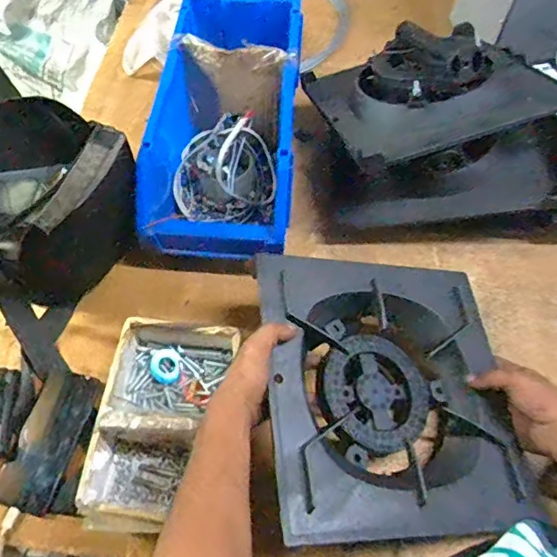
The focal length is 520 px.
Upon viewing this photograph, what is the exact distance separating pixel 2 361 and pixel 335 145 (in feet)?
1.837

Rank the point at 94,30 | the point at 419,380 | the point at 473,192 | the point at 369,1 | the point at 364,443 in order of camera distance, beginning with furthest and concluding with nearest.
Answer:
1. the point at 94,30
2. the point at 369,1
3. the point at 473,192
4. the point at 419,380
5. the point at 364,443

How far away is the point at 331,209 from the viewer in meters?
0.794

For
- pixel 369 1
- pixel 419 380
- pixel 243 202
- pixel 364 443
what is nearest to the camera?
pixel 364 443

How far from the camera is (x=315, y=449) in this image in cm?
53.5

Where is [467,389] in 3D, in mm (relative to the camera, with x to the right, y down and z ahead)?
(218, 127, 641)

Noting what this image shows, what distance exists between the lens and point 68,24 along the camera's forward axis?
132.0cm

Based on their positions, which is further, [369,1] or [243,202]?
[369,1]

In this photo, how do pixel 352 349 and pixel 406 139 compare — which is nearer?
pixel 352 349

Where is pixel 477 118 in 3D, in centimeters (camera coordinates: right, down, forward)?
(26.0, -21.2, 69.6)

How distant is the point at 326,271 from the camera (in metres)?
0.644

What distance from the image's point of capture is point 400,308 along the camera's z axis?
0.662m

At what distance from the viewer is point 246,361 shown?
549 mm

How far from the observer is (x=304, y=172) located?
0.785 metres

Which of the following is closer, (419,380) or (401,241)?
(419,380)

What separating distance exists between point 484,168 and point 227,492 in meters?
0.540

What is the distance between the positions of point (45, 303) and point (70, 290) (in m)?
0.038

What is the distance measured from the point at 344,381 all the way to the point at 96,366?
0.324 metres

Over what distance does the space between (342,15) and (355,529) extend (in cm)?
99.2

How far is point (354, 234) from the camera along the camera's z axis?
0.798 m

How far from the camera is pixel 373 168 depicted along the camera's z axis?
2.444 feet

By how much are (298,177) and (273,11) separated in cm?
29.3

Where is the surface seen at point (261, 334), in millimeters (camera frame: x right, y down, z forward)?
(-18, 57, 557)
